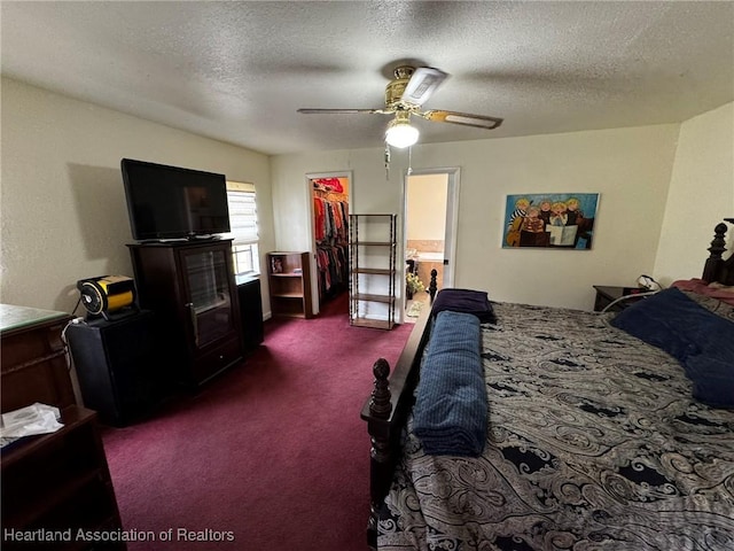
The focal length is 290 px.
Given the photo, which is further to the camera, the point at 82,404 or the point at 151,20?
the point at 82,404

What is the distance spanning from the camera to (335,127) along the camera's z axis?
2.77 meters

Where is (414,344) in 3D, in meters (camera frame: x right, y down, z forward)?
(0.30, 0.43, 1.81)

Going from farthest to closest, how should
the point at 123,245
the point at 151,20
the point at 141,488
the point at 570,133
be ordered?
the point at 570,133 > the point at 123,245 > the point at 141,488 > the point at 151,20

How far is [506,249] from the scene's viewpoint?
338cm

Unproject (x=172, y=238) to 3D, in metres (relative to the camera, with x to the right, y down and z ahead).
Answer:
(-1.64, -0.31, 2.43)

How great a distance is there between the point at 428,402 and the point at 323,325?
9.80 feet

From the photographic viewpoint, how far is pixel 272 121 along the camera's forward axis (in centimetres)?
254

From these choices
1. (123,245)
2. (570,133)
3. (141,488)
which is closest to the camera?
(141,488)

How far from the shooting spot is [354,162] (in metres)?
3.74

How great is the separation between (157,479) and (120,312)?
1178mm

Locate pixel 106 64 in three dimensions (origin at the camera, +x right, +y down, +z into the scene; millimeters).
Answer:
(-1428, -1152, 1579)

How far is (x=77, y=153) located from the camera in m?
2.06

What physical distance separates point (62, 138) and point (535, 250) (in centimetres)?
426

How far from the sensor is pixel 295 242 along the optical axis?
429 centimetres

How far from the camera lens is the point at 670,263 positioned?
2760 millimetres

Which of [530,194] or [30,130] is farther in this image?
[530,194]

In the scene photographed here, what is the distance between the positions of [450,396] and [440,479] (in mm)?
290

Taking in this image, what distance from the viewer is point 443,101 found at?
2197 millimetres

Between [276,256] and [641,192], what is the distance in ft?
14.1

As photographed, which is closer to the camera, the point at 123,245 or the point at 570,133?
the point at 123,245

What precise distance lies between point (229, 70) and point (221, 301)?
1960 mm

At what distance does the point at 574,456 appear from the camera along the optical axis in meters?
1.01
